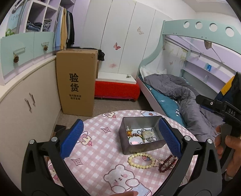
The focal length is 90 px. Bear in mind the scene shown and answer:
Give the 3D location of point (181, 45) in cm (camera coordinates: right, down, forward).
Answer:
(133.8, -105.5, 154.4)

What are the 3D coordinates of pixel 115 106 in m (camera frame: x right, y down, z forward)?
(-0.103, 0.210, 1.505)

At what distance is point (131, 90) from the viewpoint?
5.008 feet

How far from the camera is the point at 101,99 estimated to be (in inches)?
62.15

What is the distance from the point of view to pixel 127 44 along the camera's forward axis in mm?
1450

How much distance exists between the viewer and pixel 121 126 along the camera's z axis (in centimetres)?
25.8

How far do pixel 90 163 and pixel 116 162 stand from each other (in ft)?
0.230

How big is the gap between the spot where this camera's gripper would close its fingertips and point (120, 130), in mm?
161

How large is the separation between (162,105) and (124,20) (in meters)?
1.435

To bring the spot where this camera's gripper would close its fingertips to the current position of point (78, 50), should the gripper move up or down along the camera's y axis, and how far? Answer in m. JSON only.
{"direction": "up", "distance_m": 0.472}

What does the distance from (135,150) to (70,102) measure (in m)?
1.057

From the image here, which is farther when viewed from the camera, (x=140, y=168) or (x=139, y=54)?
(x=139, y=54)

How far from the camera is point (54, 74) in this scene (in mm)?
779

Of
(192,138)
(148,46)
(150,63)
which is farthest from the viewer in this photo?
(150,63)

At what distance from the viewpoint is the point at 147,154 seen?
0.742 feet

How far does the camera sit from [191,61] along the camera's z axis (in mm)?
1603

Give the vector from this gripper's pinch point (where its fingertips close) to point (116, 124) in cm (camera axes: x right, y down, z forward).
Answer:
(-1.7, 7.6, 18.6)

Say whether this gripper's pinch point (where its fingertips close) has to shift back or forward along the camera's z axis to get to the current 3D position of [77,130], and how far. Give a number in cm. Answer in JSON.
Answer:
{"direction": "back", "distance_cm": 4.1}

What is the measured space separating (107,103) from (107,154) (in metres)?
1.320

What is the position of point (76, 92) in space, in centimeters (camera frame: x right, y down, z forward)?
(-51.1, -0.7, 98.8)

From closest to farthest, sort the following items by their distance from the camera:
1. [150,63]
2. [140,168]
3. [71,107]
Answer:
[140,168] → [71,107] → [150,63]

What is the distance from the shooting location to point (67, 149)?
63 mm

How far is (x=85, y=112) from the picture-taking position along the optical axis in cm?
116.5

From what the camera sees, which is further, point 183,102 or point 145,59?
point 145,59

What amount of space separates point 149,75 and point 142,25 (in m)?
0.913

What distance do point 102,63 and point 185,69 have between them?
73.81 inches

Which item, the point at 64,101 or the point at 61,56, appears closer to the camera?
the point at 61,56
